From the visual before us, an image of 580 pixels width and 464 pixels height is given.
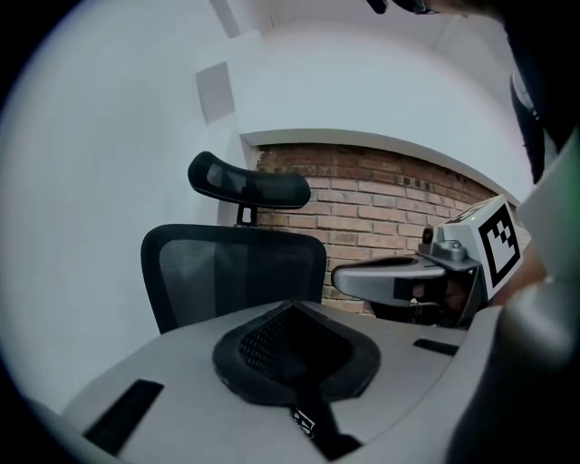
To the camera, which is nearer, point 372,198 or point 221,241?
point 221,241

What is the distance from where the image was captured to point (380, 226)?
0.534 metres

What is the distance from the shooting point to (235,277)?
1.279 ft

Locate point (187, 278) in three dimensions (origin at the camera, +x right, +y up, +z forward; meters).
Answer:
(-0.282, -0.129, 0.307)

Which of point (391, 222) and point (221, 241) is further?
point (391, 222)

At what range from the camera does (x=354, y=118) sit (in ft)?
1.314

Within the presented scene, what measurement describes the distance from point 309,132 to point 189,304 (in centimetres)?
70.1

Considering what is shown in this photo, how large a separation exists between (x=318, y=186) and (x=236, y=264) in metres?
0.451

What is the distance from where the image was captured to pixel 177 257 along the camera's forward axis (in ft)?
0.938

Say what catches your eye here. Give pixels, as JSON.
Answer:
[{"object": "strap", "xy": [313, 420]}]

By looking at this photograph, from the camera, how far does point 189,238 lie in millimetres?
302

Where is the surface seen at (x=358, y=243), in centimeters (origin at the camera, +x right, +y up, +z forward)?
(28.3, -5.1, 54.4)

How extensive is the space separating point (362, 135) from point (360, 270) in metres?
0.557

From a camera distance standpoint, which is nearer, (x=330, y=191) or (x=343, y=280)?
(x=343, y=280)

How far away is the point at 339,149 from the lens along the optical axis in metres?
0.564

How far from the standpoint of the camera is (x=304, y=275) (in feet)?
1.517

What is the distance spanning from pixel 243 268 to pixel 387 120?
75.8 centimetres

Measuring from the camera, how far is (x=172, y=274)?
27.2 cm
